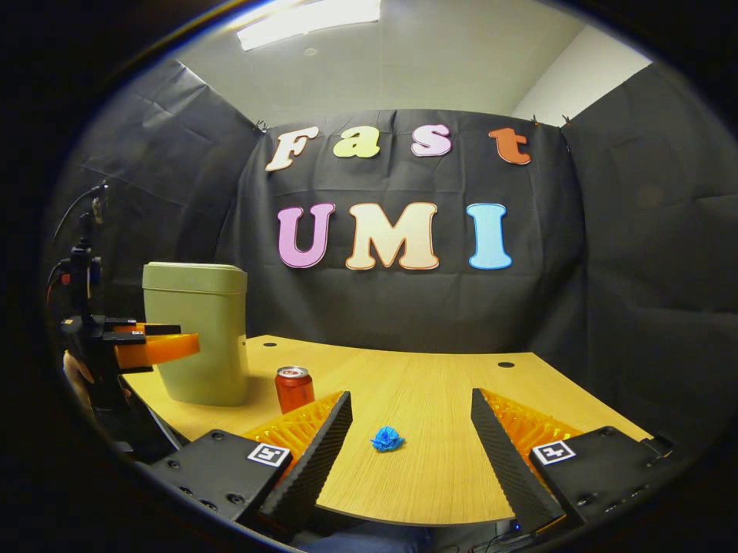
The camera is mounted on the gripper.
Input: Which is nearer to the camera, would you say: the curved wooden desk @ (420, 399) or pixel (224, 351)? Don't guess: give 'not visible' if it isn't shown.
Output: pixel (224, 351)
